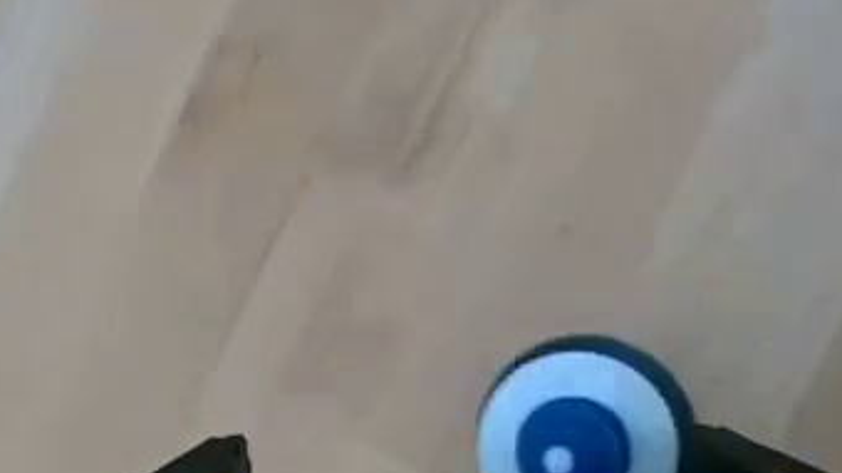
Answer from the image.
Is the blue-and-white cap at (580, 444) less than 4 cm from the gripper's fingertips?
Yes.
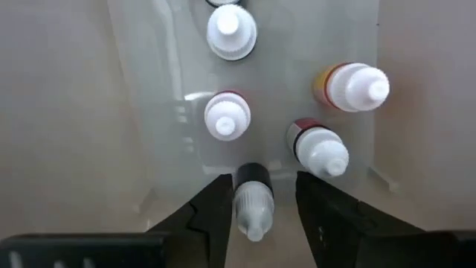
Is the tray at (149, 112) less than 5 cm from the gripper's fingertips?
No.
